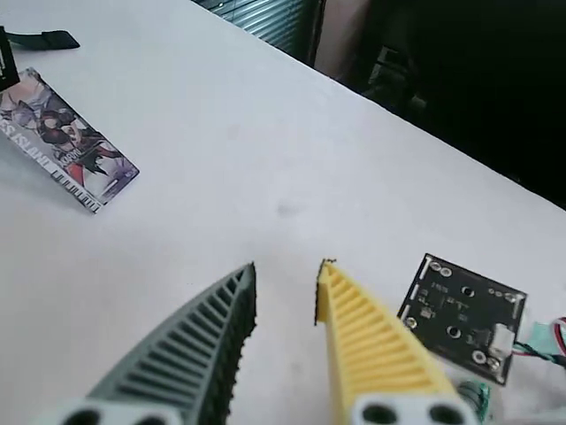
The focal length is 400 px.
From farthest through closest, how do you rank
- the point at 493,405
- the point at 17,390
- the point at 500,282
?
the point at 500,282 → the point at 493,405 → the point at 17,390

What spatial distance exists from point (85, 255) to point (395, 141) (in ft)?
1.023

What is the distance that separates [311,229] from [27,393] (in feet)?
0.683

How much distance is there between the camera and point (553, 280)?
347mm

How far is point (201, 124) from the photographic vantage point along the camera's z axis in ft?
1.206

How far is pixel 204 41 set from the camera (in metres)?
0.456

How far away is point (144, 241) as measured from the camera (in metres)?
0.278

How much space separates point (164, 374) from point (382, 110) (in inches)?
16.47

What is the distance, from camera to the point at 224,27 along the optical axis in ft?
1.589

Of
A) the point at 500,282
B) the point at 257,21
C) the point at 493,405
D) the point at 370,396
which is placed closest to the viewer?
the point at 370,396

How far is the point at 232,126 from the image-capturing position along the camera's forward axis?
0.377 metres

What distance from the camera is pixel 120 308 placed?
0.245 m

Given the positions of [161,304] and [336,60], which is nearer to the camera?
[161,304]

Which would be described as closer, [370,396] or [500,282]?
[370,396]

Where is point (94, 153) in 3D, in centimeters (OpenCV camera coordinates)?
(-14.1, -4.4, 29.8)

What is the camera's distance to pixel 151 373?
0.086 m

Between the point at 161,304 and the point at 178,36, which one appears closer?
the point at 161,304

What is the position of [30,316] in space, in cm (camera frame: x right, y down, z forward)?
(-14.6, 5.9, 23.0)

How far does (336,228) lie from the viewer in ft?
1.072

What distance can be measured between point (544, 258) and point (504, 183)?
0.091 meters

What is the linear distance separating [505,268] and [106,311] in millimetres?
313

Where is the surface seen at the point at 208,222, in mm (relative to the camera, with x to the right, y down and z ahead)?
(-57, 7, 300)

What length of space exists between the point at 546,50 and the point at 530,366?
41.0cm
